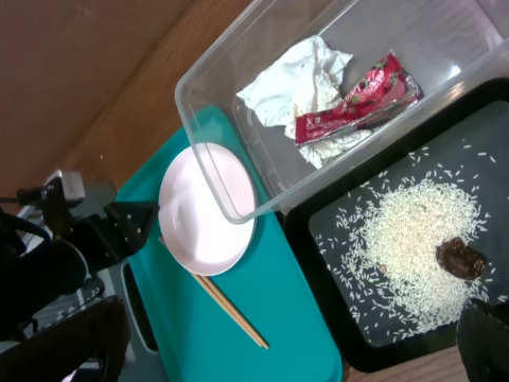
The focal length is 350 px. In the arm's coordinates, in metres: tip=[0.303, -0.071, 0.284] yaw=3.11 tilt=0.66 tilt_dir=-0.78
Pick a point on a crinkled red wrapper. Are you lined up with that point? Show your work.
Crinkled red wrapper: pixel (387, 88)
Where the gripper would land if lowered vertically: (435, 226)
Gap right in the picture ≈ -0.044 m
Gap up in the picture ≈ 0.139 m
Picture right, in the arm's axes = (cos(yaw), sin(yaw)) = (cos(3.11), sin(3.11)) = (-1.000, 0.032)
Picture up, in the arm's axes = (-sin(yaw), cos(yaw)) = (-0.032, -1.000)
Move = gap right × picture right + gap up × picture up = -0.044 × (-1.000, 0.032) + 0.139 × (-0.032, -1.000) = (0.040, -0.140) m
Target = tip + move = (0.303, -0.071) + (0.040, -0.140) = (0.343, -0.211) m
Distance to move = √(0.040² + (-0.140)²) = 0.146 m
Lined up (within 0.02 m)? 0.146 ≥ 0.02, so no
